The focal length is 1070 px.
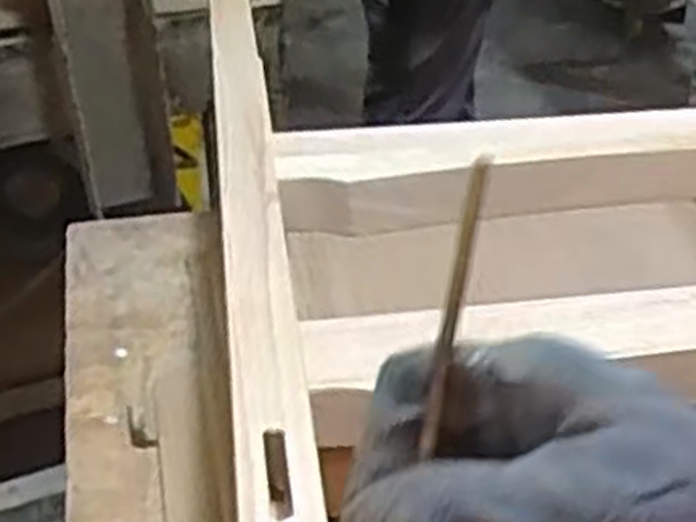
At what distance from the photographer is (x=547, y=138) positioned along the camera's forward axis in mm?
656

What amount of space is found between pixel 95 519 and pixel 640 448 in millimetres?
449

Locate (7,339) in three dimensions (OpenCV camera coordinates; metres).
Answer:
(-0.472, 0.111, 1.531)

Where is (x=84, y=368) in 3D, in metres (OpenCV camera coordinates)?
(-0.179, 0.074, 0.744)

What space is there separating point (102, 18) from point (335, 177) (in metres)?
0.646

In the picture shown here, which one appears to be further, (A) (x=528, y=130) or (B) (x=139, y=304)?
(B) (x=139, y=304)

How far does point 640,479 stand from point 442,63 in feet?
5.149

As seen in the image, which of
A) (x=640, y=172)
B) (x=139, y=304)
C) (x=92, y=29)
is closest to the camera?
(x=640, y=172)

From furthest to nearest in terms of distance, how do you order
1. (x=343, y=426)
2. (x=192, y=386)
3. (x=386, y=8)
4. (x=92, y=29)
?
(x=386, y=8)
(x=92, y=29)
(x=192, y=386)
(x=343, y=426)

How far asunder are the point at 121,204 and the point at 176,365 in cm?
60.5

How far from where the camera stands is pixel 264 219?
562 millimetres

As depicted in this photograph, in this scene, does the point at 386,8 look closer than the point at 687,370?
No

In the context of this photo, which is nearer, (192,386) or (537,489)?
(537,489)

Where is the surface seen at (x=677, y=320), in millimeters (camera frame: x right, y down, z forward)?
(187, 34, 592)

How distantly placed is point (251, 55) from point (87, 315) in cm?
22.4

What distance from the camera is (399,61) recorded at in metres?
1.749

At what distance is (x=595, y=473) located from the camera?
0.249 metres

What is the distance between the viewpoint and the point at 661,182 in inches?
25.71

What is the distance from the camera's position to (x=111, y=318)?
786mm

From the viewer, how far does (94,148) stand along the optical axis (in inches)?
50.06

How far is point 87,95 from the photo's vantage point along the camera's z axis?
48.66 inches

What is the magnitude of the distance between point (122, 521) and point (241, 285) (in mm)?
203

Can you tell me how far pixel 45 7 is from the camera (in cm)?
117.1
